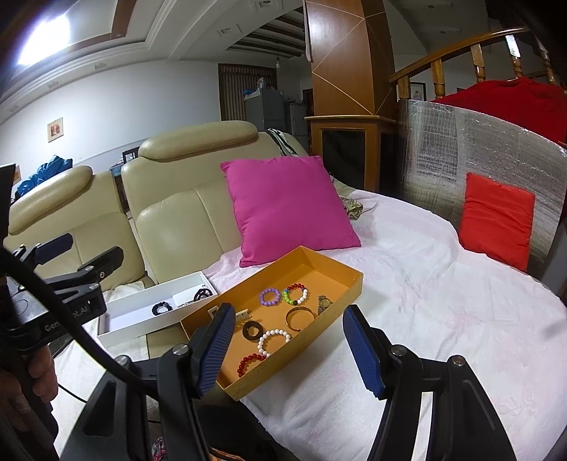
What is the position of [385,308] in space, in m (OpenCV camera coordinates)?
(0.219, 0.133, 0.442)

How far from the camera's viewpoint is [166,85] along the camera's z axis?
270.2cm

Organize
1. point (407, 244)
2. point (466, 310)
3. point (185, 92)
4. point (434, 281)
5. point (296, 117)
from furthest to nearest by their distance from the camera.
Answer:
1. point (296, 117)
2. point (185, 92)
3. point (407, 244)
4. point (434, 281)
5. point (466, 310)

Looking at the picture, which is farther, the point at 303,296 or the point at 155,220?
the point at 155,220

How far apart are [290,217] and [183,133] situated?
0.533m

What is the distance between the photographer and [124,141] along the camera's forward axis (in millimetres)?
2628

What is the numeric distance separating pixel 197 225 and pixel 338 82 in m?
0.975

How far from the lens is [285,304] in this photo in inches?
19.14

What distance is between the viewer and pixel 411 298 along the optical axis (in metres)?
0.456

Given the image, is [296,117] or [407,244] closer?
[407,244]

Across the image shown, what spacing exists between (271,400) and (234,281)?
34.8cm

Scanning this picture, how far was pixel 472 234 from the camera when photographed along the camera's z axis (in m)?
0.672

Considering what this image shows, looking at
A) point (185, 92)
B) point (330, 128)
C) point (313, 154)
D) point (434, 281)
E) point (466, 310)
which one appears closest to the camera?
point (466, 310)

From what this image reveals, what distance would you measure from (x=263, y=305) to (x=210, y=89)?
4636 mm

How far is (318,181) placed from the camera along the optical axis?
705 mm

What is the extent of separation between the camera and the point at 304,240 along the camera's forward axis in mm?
641

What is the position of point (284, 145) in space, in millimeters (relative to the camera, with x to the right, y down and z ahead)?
(-14, -518, 1005)

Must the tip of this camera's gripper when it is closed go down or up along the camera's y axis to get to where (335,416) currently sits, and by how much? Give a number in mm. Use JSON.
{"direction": "down", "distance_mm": 231}

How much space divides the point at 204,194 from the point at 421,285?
718 mm

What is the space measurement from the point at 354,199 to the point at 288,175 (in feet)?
1.073

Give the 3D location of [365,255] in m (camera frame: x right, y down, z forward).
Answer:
(0.243, 0.019, 0.647)

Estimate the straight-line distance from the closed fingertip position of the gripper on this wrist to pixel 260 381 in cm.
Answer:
28.1

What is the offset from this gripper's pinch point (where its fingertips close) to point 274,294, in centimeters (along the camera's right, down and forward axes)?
(-3.1, 7.2, 38.7)

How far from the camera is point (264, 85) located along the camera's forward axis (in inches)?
138.07

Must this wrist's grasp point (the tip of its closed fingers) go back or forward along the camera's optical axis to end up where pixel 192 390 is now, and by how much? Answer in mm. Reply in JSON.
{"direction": "back", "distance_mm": 63}

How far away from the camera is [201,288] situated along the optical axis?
0.570 m

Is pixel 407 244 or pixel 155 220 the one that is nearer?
pixel 155 220
